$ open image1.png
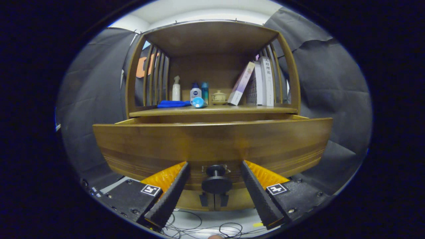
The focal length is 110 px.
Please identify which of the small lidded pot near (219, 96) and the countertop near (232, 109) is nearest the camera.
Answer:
countertop
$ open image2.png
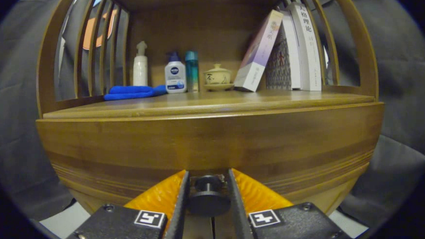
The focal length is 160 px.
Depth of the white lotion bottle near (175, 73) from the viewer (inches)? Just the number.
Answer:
16.6
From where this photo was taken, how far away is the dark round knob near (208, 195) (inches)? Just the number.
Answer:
4.2
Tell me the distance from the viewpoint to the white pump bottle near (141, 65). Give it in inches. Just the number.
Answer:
16.0
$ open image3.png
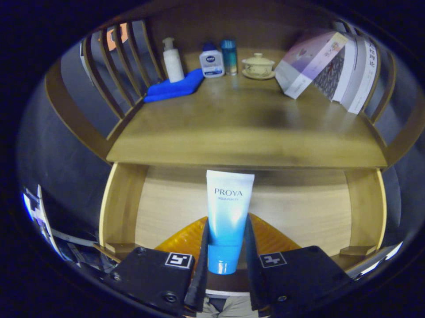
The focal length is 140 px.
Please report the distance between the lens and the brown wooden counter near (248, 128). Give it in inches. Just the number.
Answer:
7.9
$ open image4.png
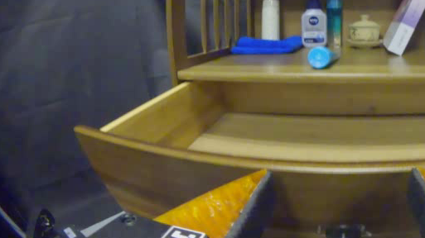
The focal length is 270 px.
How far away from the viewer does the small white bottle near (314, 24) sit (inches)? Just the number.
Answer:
21.8
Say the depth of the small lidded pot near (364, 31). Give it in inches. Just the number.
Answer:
18.5
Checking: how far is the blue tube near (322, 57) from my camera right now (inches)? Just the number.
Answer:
12.9
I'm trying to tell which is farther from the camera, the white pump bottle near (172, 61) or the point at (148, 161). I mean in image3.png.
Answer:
white pump bottle near (172, 61)
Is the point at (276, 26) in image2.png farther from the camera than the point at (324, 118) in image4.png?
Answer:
no
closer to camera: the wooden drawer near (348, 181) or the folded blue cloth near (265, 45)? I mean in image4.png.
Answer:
wooden drawer
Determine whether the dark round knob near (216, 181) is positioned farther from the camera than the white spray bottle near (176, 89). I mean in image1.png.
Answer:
no
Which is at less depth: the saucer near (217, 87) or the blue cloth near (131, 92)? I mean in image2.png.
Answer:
blue cloth
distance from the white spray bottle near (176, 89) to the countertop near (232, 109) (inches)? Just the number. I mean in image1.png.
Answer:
16.0
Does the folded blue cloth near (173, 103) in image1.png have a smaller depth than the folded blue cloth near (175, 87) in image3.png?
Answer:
no
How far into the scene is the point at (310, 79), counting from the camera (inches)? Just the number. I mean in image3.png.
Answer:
6.8
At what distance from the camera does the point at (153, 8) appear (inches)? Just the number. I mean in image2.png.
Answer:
15.1
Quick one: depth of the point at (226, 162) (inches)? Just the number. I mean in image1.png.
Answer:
5.6
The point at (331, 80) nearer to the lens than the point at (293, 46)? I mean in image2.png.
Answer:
yes
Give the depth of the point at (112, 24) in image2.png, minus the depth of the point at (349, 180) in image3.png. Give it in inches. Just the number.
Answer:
3.8
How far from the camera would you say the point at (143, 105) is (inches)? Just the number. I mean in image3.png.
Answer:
12.4
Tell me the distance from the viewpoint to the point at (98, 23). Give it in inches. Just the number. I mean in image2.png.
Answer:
9.0
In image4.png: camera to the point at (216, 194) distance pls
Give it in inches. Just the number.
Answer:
5.3
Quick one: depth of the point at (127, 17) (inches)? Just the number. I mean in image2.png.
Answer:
14.3
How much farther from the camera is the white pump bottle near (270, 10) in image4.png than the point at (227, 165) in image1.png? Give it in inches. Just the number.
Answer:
17.6
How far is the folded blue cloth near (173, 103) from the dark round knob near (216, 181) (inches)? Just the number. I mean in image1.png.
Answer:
17.1
